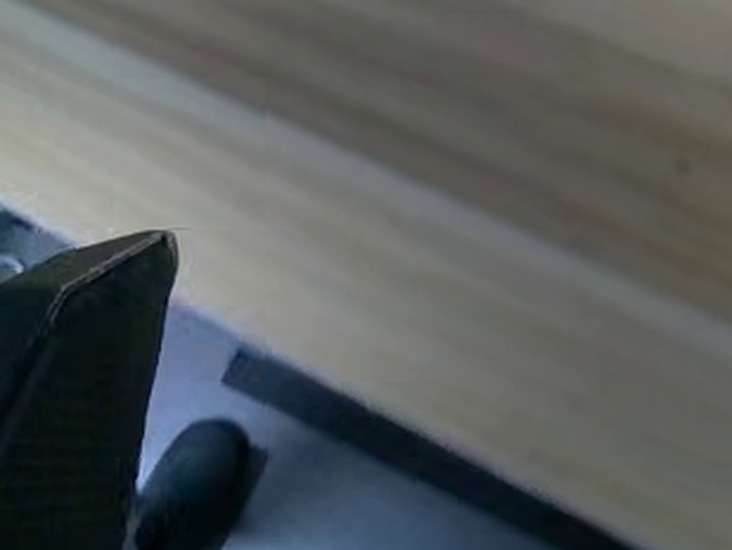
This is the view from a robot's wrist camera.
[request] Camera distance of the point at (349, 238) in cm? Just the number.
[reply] 23.4
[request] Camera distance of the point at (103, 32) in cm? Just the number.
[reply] 26.4
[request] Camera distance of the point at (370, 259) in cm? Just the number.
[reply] 23.2
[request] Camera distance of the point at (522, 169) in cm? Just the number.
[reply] 23.0
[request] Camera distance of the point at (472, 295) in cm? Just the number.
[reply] 22.4
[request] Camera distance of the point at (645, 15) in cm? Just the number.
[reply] 23.3
